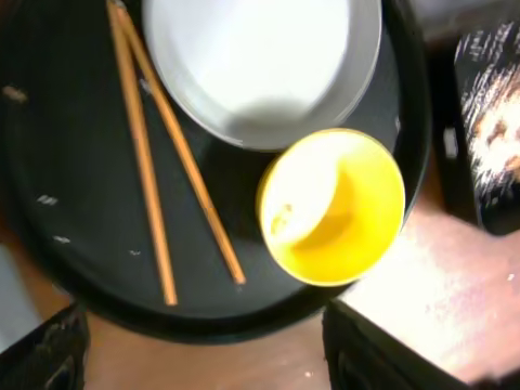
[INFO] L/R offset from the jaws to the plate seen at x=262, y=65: 4.5 centimetres to the right
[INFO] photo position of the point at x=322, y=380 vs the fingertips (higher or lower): lower
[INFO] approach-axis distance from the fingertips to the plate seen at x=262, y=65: 23.5 centimetres
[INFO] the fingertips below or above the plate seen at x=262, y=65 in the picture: below
